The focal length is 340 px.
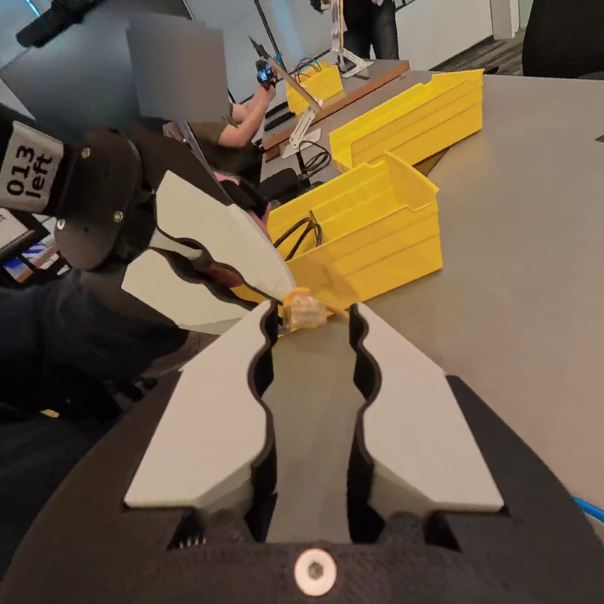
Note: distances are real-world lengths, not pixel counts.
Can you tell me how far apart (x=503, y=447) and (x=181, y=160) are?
174 millimetres

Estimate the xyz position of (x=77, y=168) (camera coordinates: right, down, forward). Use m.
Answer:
(-0.120, -0.069, 0.197)

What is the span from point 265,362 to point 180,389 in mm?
25

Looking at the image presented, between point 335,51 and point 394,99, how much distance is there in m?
1.516

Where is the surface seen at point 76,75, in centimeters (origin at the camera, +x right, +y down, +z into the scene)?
(-192.0, -189.2, 324.0)

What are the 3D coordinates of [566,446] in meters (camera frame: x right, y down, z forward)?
(0.183, 0.101, 0.219)

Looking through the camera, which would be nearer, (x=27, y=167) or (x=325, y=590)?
(x=325, y=590)

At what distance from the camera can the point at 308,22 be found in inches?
171.44

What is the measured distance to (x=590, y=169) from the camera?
45.4cm

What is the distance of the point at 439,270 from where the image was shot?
432 millimetres

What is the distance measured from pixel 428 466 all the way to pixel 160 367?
0.411 meters

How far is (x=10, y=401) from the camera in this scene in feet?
1.171

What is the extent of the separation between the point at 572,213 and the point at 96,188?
476 mm

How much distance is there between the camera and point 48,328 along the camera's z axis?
37.5 centimetres

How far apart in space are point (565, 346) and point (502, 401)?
0.074 m

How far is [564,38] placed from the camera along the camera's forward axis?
3.461 ft

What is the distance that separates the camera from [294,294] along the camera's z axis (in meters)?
0.146

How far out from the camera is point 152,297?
0.570ft

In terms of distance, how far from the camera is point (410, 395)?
0.083 metres
